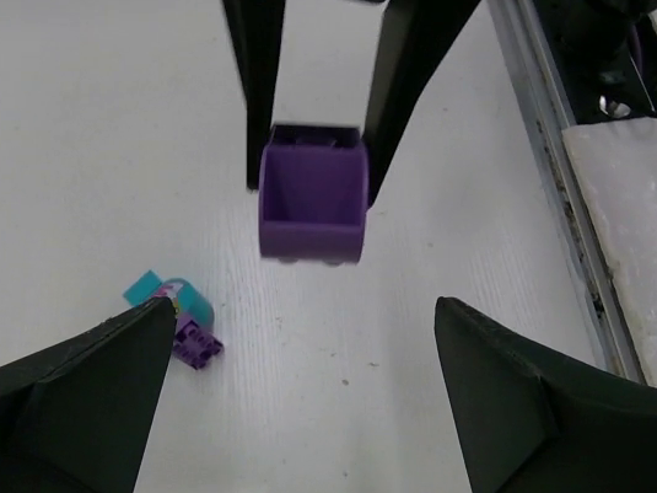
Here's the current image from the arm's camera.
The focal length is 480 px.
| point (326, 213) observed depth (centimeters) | 15.4 |
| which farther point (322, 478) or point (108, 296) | point (108, 296) |
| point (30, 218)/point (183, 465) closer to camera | point (183, 465) |
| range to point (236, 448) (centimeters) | 38.0 |
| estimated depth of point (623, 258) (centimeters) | 42.4 |
